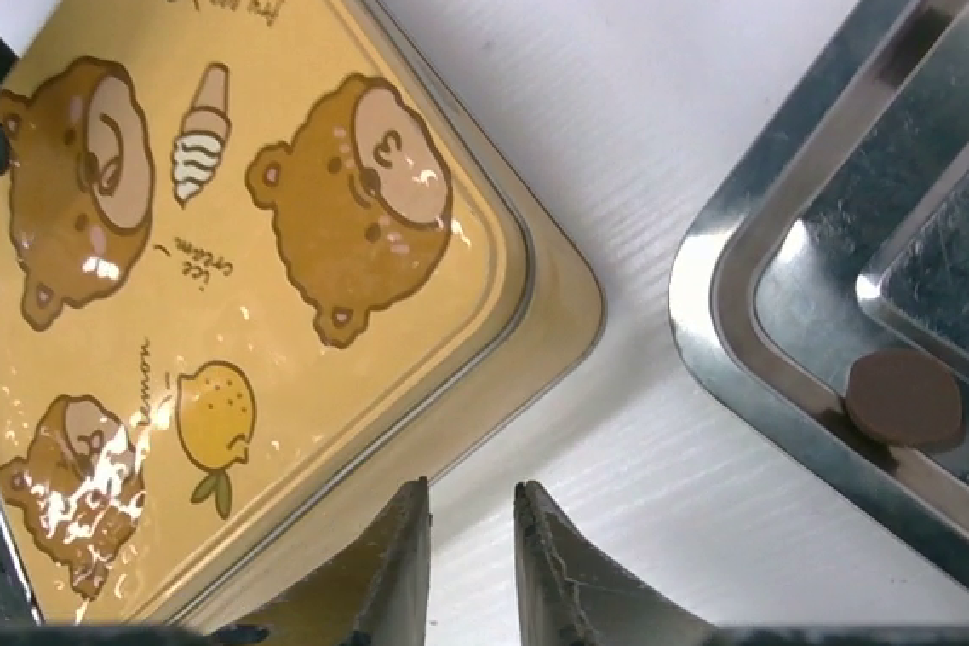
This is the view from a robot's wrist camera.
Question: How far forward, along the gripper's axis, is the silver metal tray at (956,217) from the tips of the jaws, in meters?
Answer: The silver metal tray at (956,217): 0.068 meters.

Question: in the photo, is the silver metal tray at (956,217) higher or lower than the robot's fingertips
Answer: In the photo, the silver metal tray at (956,217) appears higher than the robot's fingertips.

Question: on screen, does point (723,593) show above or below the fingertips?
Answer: In the shot, point (723,593) is below the fingertips.

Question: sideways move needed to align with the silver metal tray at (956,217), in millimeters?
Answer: Looks like 118 millimeters to the right.

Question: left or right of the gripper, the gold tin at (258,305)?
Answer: Left, as far as I can tell.

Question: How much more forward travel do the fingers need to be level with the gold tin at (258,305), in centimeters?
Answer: 5.8 centimeters.

